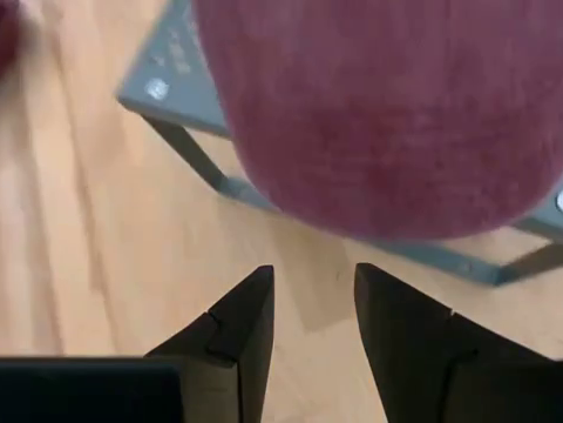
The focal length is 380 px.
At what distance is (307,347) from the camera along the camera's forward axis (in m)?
0.259

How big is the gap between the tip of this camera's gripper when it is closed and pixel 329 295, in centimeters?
16.5

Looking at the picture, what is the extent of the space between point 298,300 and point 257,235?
0.192ft

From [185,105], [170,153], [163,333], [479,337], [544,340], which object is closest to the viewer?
[479,337]

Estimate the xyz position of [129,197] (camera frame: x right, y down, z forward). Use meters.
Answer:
(-0.132, -0.012, 0.326)

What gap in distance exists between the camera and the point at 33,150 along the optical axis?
365mm

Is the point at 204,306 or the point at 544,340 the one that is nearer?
the point at 544,340

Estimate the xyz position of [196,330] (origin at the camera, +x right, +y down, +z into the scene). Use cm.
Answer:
(-1.5, 2.1, 6.6)

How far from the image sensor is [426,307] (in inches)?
3.01

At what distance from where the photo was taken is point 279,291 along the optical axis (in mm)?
275

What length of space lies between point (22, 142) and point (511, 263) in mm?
437

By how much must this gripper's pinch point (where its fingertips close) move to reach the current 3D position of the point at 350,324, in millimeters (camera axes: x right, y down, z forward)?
(38, 58, 149)

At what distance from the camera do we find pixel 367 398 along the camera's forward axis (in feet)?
0.793

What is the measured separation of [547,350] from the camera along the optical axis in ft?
0.752

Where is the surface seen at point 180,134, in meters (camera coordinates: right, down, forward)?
(-0.061, -0.046, 0.224)

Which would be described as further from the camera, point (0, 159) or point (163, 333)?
point (0, 159)

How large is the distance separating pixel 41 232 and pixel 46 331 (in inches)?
3.51

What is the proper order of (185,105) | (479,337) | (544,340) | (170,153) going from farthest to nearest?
(170,153), (544,340), (185,105), (479,337)

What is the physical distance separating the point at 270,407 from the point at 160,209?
175mm

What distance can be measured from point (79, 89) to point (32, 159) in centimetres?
8.3

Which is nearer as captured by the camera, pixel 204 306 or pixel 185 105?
pixel 185 105

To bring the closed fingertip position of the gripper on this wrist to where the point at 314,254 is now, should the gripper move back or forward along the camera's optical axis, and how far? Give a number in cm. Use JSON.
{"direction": "forward", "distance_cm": 17.0}

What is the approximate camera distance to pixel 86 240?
32.2 centimetres

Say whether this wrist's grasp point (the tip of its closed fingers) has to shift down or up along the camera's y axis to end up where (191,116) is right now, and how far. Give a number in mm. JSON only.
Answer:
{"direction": "up", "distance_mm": 62}

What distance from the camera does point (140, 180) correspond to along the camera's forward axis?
0.329 m

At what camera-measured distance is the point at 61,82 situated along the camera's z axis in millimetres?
384

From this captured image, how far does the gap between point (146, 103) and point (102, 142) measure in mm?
202
